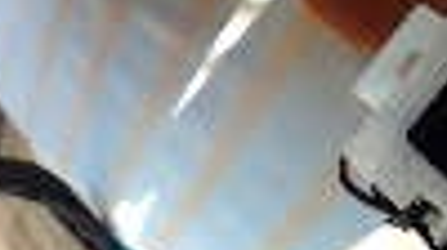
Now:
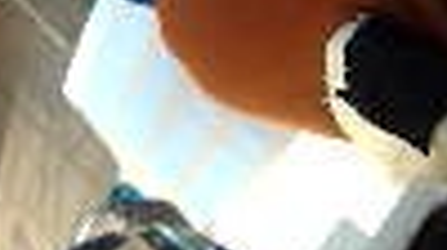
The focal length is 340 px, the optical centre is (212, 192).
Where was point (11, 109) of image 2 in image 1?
hidden
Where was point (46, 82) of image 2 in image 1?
hidden
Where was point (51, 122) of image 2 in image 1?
hidden
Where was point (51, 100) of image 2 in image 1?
hidden
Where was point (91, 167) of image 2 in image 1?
hidden
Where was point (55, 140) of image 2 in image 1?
hidden
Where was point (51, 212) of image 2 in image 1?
hidden
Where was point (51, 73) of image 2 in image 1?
hidden
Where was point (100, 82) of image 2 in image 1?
out of view
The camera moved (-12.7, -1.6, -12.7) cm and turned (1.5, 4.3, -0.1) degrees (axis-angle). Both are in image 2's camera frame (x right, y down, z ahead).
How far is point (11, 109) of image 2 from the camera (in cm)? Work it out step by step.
Match in image 1: hidden, so can't triangulate
Estimated depth ≈ 183.9 cm
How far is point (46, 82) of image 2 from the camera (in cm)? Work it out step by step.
Match in image 1: hidden, so can't triangulate
Estimated depth ≈ 163.2 cm
